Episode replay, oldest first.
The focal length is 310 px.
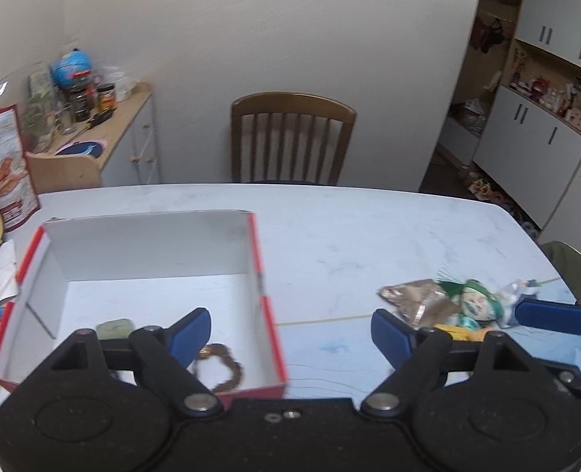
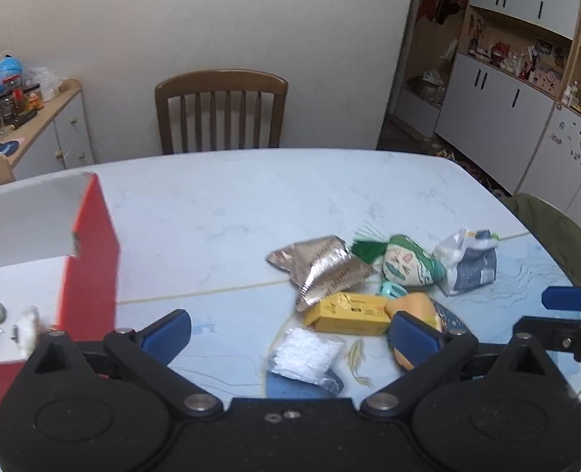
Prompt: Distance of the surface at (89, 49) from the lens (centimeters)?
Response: around 75.4 centimeters

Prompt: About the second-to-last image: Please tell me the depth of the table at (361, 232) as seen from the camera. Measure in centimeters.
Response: around 53.0 centimeters

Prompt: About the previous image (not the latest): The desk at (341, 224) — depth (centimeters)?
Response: around 54.1 centimeters

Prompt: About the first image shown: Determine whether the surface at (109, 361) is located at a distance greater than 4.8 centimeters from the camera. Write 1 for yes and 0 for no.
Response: 1

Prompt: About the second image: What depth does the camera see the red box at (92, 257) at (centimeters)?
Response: around 23.6 centimeters

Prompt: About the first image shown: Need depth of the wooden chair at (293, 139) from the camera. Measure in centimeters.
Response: around 113.7 centimeters

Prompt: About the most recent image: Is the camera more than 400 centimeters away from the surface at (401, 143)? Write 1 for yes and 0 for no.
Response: 0

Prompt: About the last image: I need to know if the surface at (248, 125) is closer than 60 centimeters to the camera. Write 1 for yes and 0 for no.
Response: 0

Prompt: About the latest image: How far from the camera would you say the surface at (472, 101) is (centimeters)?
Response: around 197.9 centimeters

